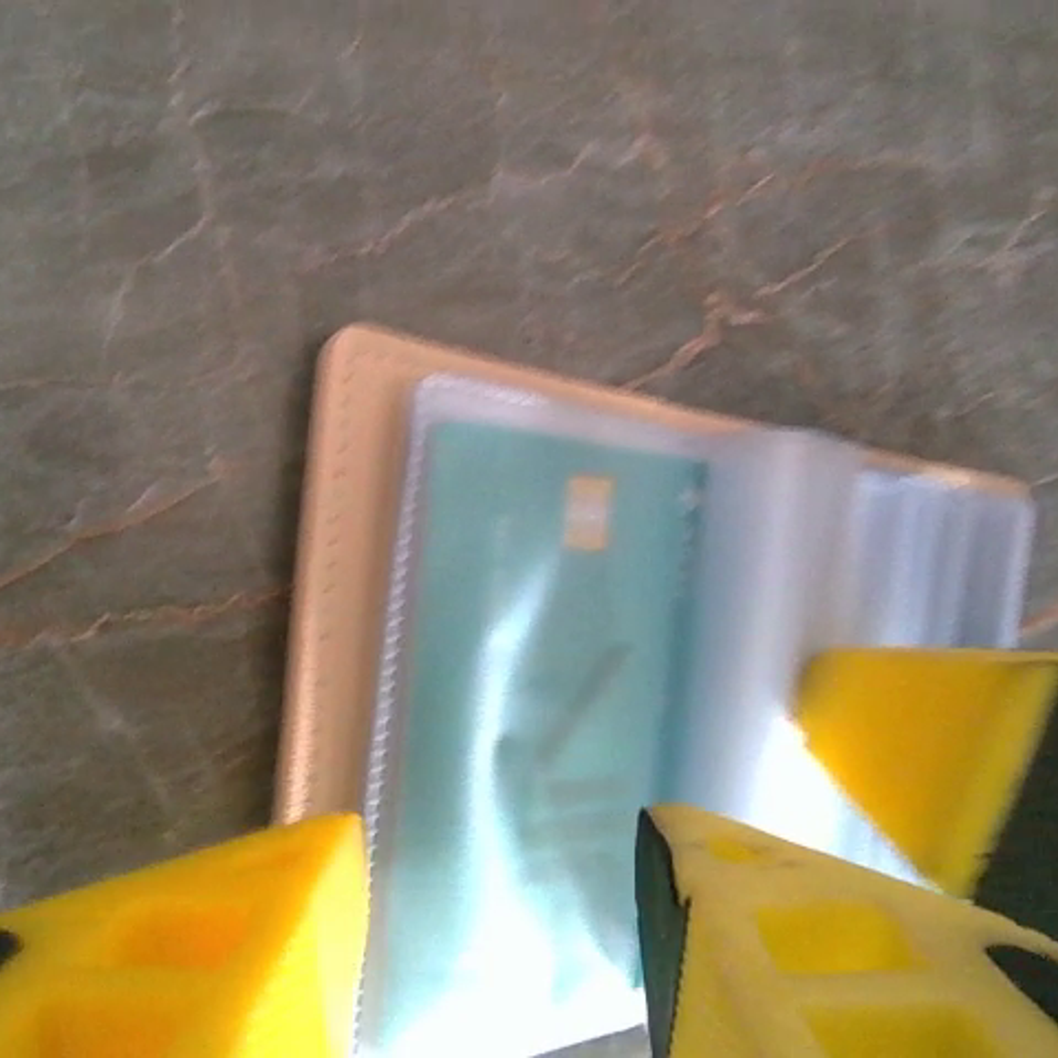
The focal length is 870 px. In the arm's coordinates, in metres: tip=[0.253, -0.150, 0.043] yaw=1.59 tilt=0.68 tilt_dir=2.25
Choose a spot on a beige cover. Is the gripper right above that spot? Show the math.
Beige cover: at (342, 574)
Going straight down, the gripper lands at: (383, 777)
Error right in the image: about -0.003 m
Error up in the image: about 0.027 m
Image right, in the arm's axes = (cos(yaw), sin(yaw)) = (cos(1.59), sin(1.59)) = (-0.019, 1.000)
Image up, in the arm's axes = (-sin(yaw), cos(yaw)) = (-1.000, -0.019)
Move = error right * image right + error up * image up = -0.003 * (-0.019, 1.000) + 0.027 * (-1.000, -0.019) = (-0.027, -0.004) m
Goal = tip + move = (0.253, -0.150) + (-0.027, -0.004) = (0.226, -0.154) m
Length of the move = sqrt((-0.027)^2 + (-0.004)^2) = 0.027 m
Lined up (within 0.02 m)? 0.027 >= 0.02, so no
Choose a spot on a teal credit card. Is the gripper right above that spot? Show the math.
Teal credit card: at (549, 664)
Going straight down, the gripper lands at: (383, 777)
Error right in the image: about 0.026 m
Error up in the image: about 0.012 m
Image right, in the arm's axes = (cos(yaw), sin(yaw)) = (cos(1.59), sin(1.59)) = (-0.019, 1.000)
Image up, in the arm's axes = (-sin(yaw), cos(yaw)) = (-1.000, -0.019)
Move = error right * image right + error up * image up = 0.026 * (-0.019, 1.000) + 0.012 * (-1.000, -0.019) = (-0.012, 0.026) m
Goal = tip + move = (0.253, -0.150) + (-0.012, 0.026) = (0.241, -0.124) m
Length of the move = sqrt((-0.012)^2 + 0.026^2) = 0.029 m
Lined up (within 0.02 m)? 0.029 >= 0.02, so no
